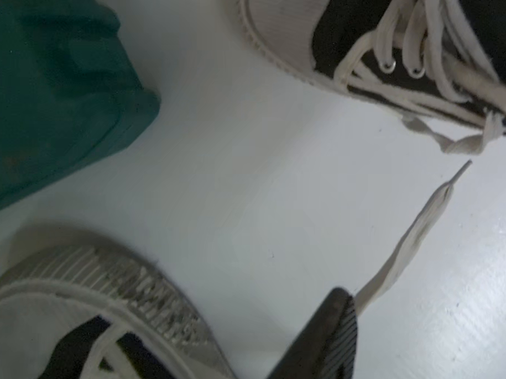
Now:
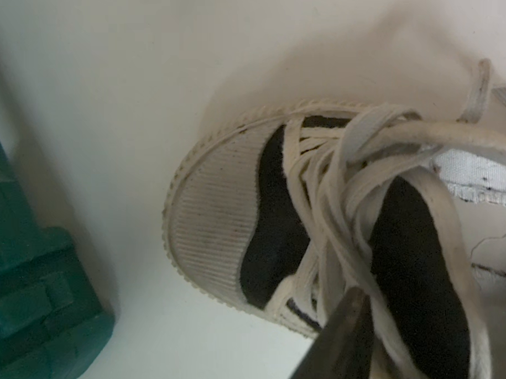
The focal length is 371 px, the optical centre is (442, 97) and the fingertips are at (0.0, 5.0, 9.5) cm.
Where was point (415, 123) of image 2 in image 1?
out of view
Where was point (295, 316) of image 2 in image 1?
[369, 71]
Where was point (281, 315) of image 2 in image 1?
[353, 73]
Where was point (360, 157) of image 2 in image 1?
out of view
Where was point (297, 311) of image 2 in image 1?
[373, 64]
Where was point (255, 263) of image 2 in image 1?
[326, 31]
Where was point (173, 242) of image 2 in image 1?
[250, 5]
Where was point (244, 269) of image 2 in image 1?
[316, 36]
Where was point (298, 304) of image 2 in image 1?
[377, 54]
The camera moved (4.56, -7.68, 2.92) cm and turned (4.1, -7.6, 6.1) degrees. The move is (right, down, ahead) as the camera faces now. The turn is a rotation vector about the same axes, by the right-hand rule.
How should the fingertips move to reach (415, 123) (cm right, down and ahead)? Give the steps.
Match in image 1: out of view, so can't triangulate
Depth by eye ≈ 10.7 cm
Right of the camera = (x − centre x) × depth / focal length = (415 − 442) × 10.7 / 371 = -0.8 cm
Down from the camera = (y − centre y) × depth / focal length = (123 − 97) × 10.7 / 371 = 0.7 cm
Offset = (right, down, depth) − fingertips = (-0.8, 0.7, 10.7) − (0.0, 5.0, 9.5) = (-0.8, -4.3, 1.2) cm
Would closing now pinch that exact spot? no
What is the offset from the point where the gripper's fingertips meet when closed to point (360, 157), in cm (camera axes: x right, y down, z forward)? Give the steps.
Match in image 1: out of view, so can't triangulate
Depth by eye ≈ 10.9 cm
Right of the camera ≈ -2.4 cm
Down from the camera ≈ 1.6 cm
Offset = (right, down, depth) − fingertips = (-2.4, 1.6, 10.9) − (0.0, 5.0, 9.5) = (-2.4, -3.4, 1.4) cm
Would closing now pinch that exact spot? no
